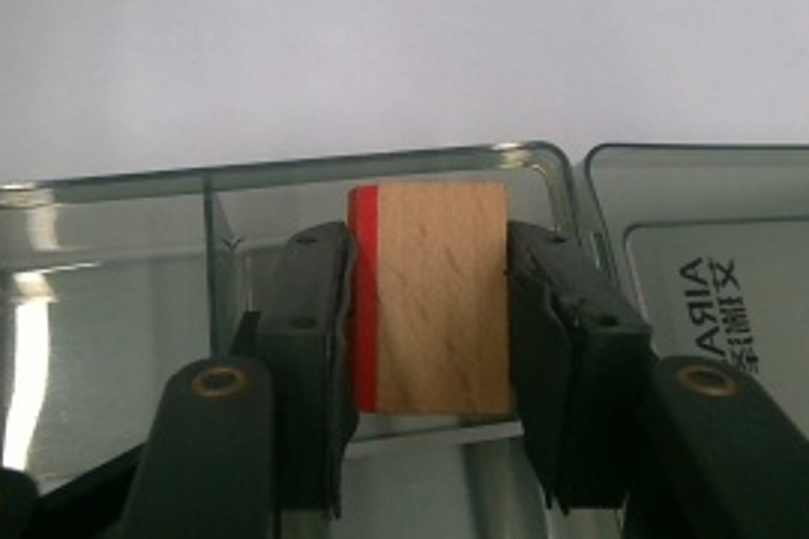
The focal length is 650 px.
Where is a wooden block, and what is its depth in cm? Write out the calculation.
Location: (429, 226)
Endpoints: (429, 184), (429, 411)
Apparent size = 411 − 184 = 227 px
Real size ≈ 2.9 cm
Distance from the camera = focal length × real size / apparent size = 650 × 2.9 / 227 = 8.3 cm
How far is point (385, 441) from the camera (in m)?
0.133
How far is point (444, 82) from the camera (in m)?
0.169
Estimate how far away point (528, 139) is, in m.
0.168
